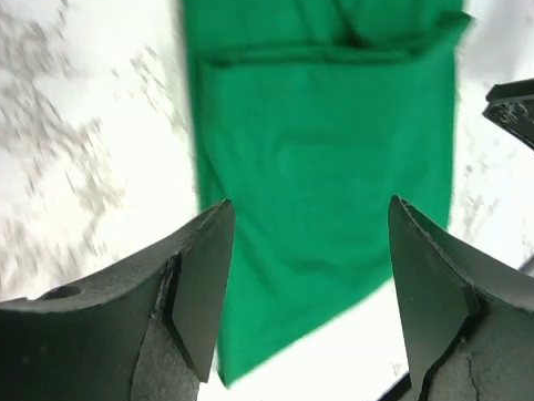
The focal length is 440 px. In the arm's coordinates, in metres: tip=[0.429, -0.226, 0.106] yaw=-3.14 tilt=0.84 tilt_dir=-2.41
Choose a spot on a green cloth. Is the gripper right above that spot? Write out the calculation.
Green cloth: at (325, 21)
Going straight down, the gripper lands at: (193, 143)
Error right in the picture ~ 0.080 m
Error up in the picture ~ 0.055 m
Picture right, in the arm's axes = (cos(yaw), sin(yaw)) = (cos(-3.14), sin(-3.14)) = (-1.000, -0.002)
Picture up, in the arm's axes = (-sin(yaw), cos(yaw)) = (0.002, -1.000)
Move = error right * picture right + error up * picture up = 0.080 * (-1.000, -0.002) + 0.055 * (0.002, -1.000) = (-0.080, -0.055) m
Target = tip + move = (0.429, -0.226) + (-0.080, -0.055) = (0.349, -0.281) m
Length of the move = sqrt((-0.080)**2 + (-0.055)**2) = 0.097 m
Lined up (within 0.02 m)? 0.097 >= 0.02, so no
